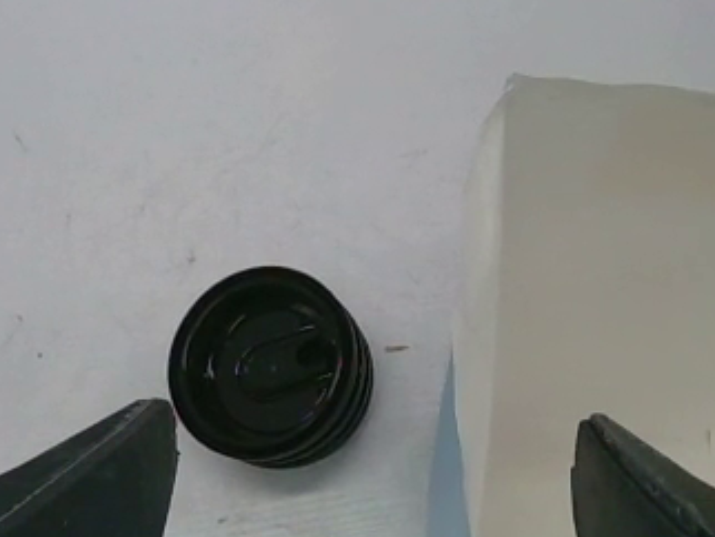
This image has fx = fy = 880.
[request] need distance the surface at (x=63, y=225) to the surface at (x=347, y=118)
[reply] 17.5 centimetres
[request] need distance the surface at (x=578, y=320) to the surface at (x=307, y=262)
[reply] 20.6 centimetres
[request] need distance the surface at (x=198, y=52) to the surface at (x=602, y=47)
[reply] 25.2 centimetres
[request] Compute the depth of the surface at (x=578, y=320) in camera coordinates.
[reply] 31.0 centimetres
[request] Estimate how far from the lens the surface at (x=63, y=225) is.
[reply] 50.2 centimetres
